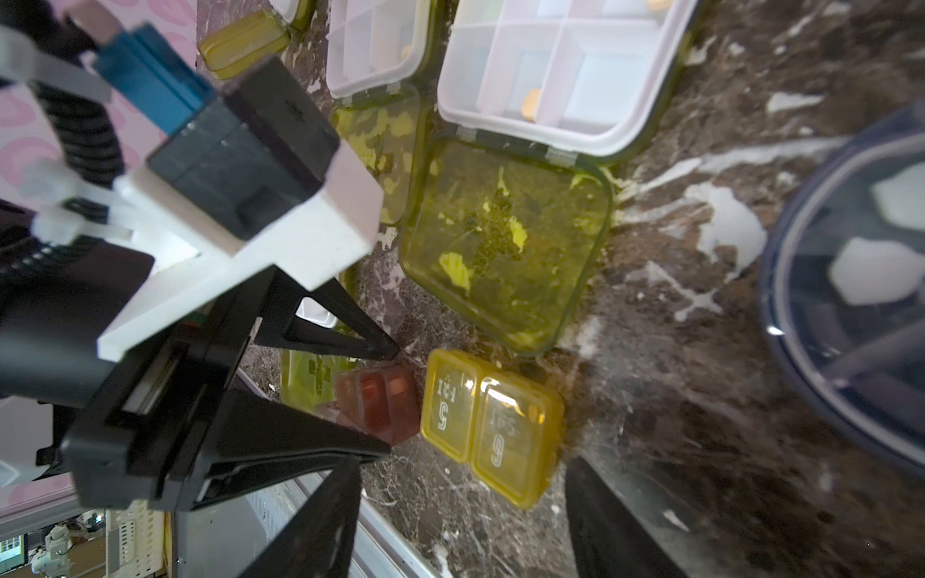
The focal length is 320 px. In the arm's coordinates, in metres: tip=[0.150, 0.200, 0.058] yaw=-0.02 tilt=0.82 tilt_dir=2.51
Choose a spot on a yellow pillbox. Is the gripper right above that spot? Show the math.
Yellow pillbox: pixel (493, 429)
Spot straight below the gripper: (513, 439)
Gap right in the picture ~ -0.009 m
Gap up in the picture ~ 0.001 m
Picture right, in the arm's axes = (cos(yaw), sin(yaw)) = (cos(-0.02), sin(-0.02)) = (1.000, -0.020)
Picture up, in the arm's axes = (-sin(yaw), cos(yaw)) = (0.020, 1.000)
Move = gap right * picture right + gap up * picture up = -0.009 * (1.000, -0.020) + 0.001 * (0.020, 1.000) = (-0.009, 0.001) m
New position = tip + move = (0.150, 0.200) + (-0.009, 0.001) = (0.141, 0.201) m
Distance to move = sqrt((-0.009)**2 + 0.001**2) = 0.009 m
Lined up (within 0.02 m)? 0.009 < 0.02, so yes
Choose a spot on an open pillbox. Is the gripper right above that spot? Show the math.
Open pillbox: pixel (550, 65)
Spot straight below the gripper: (513, 439)
Gap right in the picture ~ 0.011 m
Gap up in the picture ~ 0.121 m
Picture right, in the arm's axes = (cos(yaw), sin(yaw)) = (cos(-0.02), sin(-0.02)) = (1.000, -0.020)
Picture up, in the arm's axes = (-sin(yaw), cos(yaw)) = (0.020, 1.000)
Move = gap right * picture right + gap up * picture up = 0.011 * (1.000, -0.020) + 0.121 * (0.020, 1.000) = (0.013, 0.121) m
New position = tip + move = (0.150, 0.200) + (0.013, 0.121) = (0.163, 0.321) m
Distance to move = sqrt(0.013**2 + 0.121**2) = 0.122 m
Lined up (within 0.02 m)? 0.122 >= 0.02, so no
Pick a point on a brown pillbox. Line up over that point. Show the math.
Brown pillbox: pixel (374, 409)
Spot straight below the gripper: (513, 439)
Gap right in the picture ~ -0.087 m
Gap up in the picture ~ -0.012 m (measured in the arm's xy plane; from this camera angle, the point appears above the landing spot)
Picture right, in the arm's axes = (cos(yaw), sin(yaw)) = (cos(-0.02), sin(-0.02)) = (1.000, -0.020)
Picture up, in the arm's axes = (-sin(yaw), cos(yaw)) = (0.020, 1.000)
Move = gap right * picture right + gap up * picture up = -0.087 * (1.000, -0.020) + (-0.012) * (0.020, 1.000) = (-0.087, -0.010) m
New position = tip + move = (0.150, 0.200) + (-0.087, -0.010) = (0.063, 0.190) m
Distance to move = sqrt((-0.087)**2 + (-0.010)**2) = 0.088 m
Already lined up (within 0.02 m)? 0.088 >= 0.02, so no
